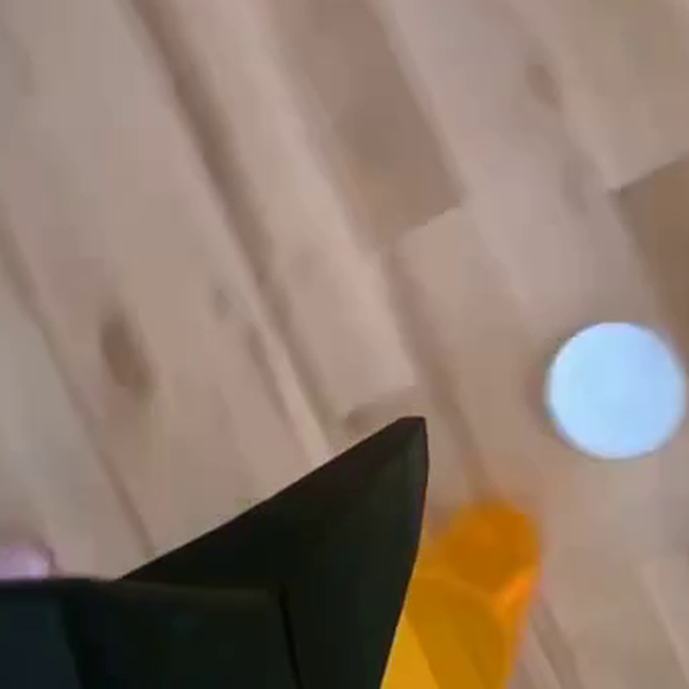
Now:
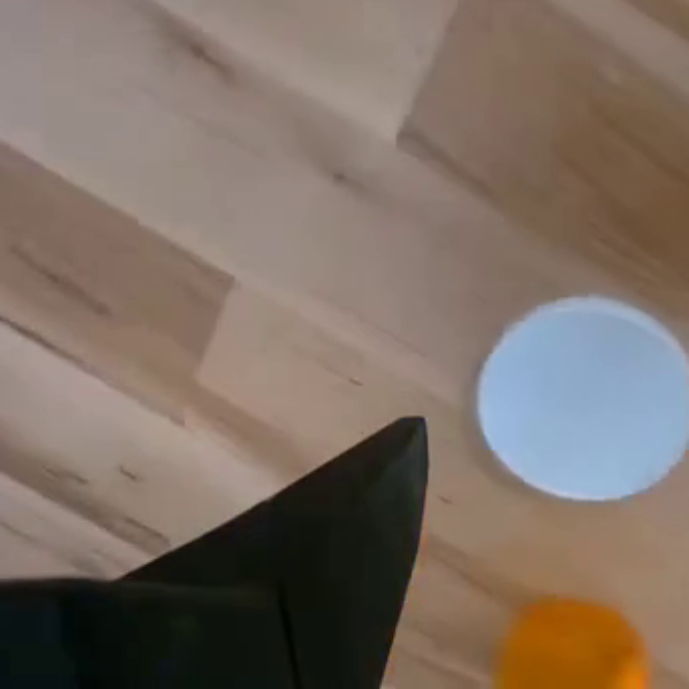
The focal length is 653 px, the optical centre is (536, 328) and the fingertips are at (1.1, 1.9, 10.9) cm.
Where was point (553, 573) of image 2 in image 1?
[516, 485]
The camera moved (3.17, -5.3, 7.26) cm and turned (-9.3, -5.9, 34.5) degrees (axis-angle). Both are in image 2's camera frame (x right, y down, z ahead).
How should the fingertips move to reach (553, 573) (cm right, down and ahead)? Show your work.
Match in image 1: (516, 485)
Lens distortion: small
With the camera's turn undone = (516, 485) rotated by (9.3, 5.9, -34.5) degrees = (640, 348)
Disparity in y = 348 - 573 = -225 px
Pixels from centre = 348 - 328 = 20 px
Depth = (focal length · move down - pixels from centre · move ahead) / disparity = (653 · (-5.3) - 20 · 7.26) / (-225) = (-3460.9 - 145.2) / (-225) = -3606.1 / (-225) = 16.0 cm
Right of the camera = (x - centre x) · depth / focal length = (553 - 536) · 16.0 / 653 = 0.4 cm
Down from the camera = (y - centre y) · depth / focal length = (573 - 328) · 16.0 / 653 = 6.0 cm
Offset = (right, down, depth) - fingertips = (0.4, 6.0, 16.0) - (1.1, 1.9, 10.9) = (-0.7, 4.1, 5.1) cm
Between the fingers? no
